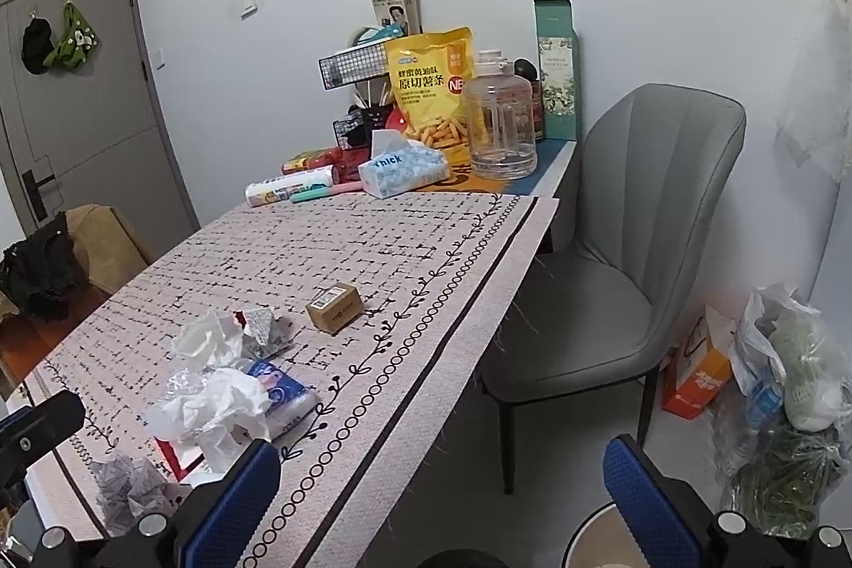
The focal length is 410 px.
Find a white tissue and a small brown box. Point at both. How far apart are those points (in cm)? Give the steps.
White tissue: at (212, 341), depth ≈ 31.6 cm
Small brown box: at (338, 305), depth ≈ 37.7 cm
Difference in the image plane ≈ 10.6 cm
Depth difference = 37.7 − 31.6 = 6.1 cm
Distance = √(difference in the image plane² + depth difference²) = √(10.6² + 6.1²) = 12.2 cm
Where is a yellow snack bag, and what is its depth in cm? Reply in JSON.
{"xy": [430, 68], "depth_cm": 70.5}
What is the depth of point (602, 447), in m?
1.03
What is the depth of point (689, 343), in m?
1.04
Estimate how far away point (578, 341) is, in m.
0.76
